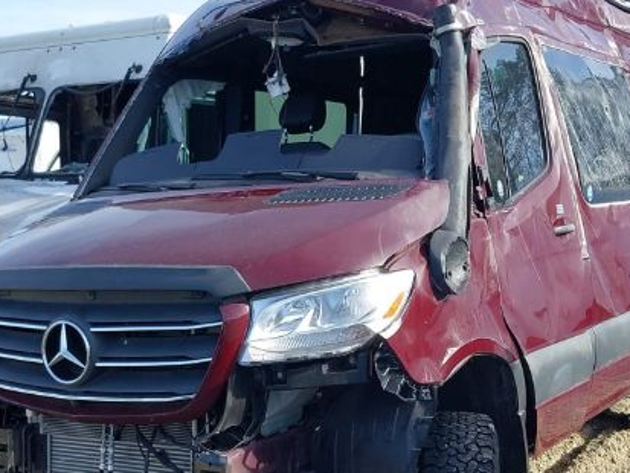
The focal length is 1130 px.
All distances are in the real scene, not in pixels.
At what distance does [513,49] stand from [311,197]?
1.53 m

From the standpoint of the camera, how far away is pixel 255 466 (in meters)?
3.71

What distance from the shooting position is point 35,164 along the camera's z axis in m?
9.47

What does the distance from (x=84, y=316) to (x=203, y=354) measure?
48 centimetres

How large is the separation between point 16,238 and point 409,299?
5.41ft

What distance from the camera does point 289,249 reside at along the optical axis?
3744mm

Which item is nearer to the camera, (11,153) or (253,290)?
(253,290)

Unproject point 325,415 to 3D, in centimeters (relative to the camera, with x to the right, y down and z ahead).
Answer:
(4, 62, 394)

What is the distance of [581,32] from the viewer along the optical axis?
6.34 m

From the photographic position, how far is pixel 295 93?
204 inches

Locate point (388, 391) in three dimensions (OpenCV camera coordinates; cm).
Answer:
(24, 52, 380)

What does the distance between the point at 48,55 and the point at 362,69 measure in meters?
5.51

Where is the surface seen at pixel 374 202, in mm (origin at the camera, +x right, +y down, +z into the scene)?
(209, -121, 4084)

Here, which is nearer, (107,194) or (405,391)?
(405,391)

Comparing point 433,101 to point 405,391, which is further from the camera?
point 433,101

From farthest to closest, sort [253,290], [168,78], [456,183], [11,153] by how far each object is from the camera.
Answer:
[11,153] > [168,78] > [456,183] > [253,290]

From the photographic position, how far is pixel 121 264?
12.4 ft

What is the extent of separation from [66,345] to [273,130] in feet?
5.42

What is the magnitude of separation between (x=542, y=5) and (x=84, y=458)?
3311 mm

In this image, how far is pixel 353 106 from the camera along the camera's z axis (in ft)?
16.6

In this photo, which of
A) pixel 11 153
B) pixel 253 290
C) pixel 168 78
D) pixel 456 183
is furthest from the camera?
pixel 11 153

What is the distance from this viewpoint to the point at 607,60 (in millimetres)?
6698

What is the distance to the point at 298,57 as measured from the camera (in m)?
5.22
